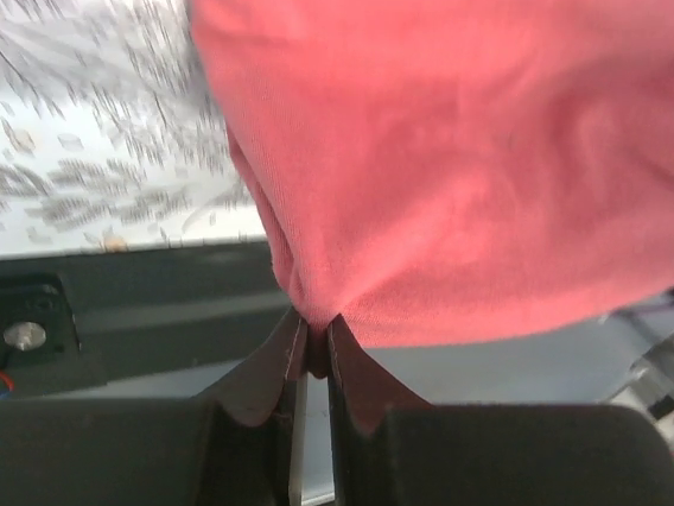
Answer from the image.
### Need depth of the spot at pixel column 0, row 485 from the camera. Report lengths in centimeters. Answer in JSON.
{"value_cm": 2.9}

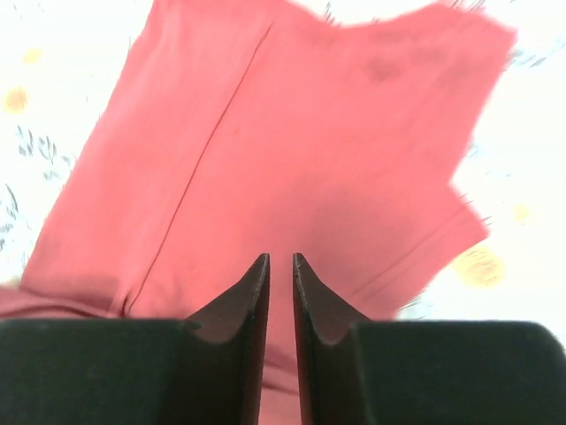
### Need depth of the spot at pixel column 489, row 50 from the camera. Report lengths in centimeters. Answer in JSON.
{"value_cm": 20.7}

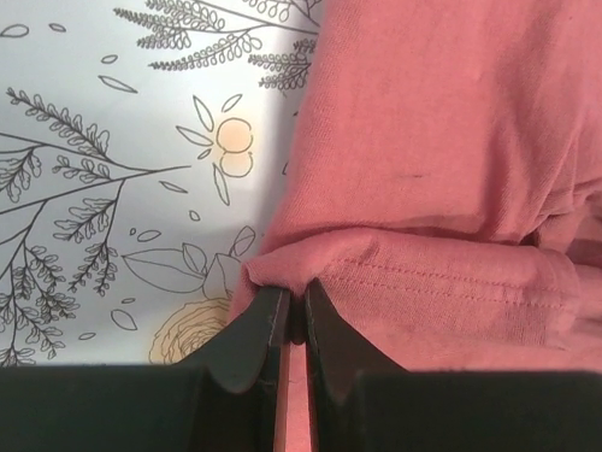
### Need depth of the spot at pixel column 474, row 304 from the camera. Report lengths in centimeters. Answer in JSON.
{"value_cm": 16.4}

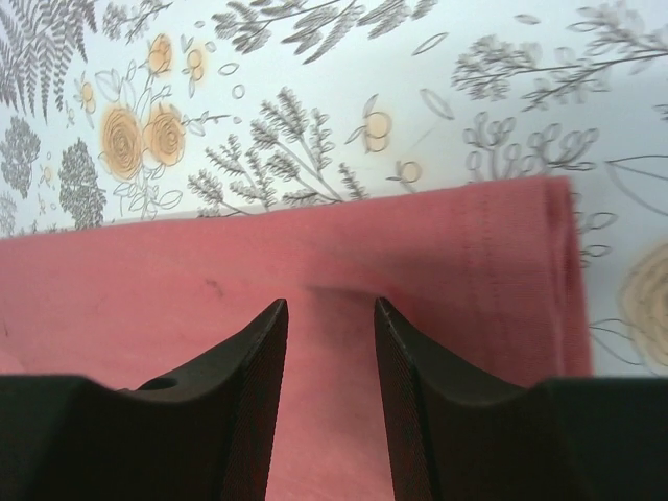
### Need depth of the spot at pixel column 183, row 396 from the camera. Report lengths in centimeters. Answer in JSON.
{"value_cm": 6.4}

